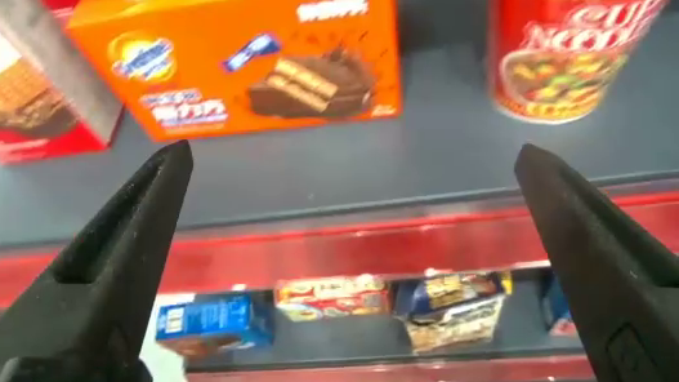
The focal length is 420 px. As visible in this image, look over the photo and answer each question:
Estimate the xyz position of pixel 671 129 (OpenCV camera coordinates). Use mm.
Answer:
(176, -33, 228)

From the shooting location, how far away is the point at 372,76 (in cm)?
23.2

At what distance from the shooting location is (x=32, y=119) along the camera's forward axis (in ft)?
0.840

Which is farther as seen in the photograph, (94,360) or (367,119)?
(367,119)

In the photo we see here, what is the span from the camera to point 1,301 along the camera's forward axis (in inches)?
10.76

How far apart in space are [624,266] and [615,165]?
6.49 inches

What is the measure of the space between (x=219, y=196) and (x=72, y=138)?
118 millimetres

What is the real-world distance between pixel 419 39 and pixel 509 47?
3.91 inches

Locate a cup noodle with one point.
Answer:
(566,27)

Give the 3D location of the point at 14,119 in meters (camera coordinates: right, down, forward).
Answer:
(-0.206, -0.045, 0.255)

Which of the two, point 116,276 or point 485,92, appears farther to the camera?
point 485,92

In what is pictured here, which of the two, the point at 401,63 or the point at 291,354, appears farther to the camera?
the point at 291,354

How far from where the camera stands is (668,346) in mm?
72

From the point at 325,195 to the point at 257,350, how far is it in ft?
1.381

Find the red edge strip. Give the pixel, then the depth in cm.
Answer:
(334, 254), 23.6 cm

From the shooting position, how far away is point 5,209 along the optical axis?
0.273 m

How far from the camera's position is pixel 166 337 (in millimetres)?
527

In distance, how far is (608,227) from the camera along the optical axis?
0.094 m

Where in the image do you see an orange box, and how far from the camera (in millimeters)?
[250,53], 218 millimeters

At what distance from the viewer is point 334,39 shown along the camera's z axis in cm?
21.1
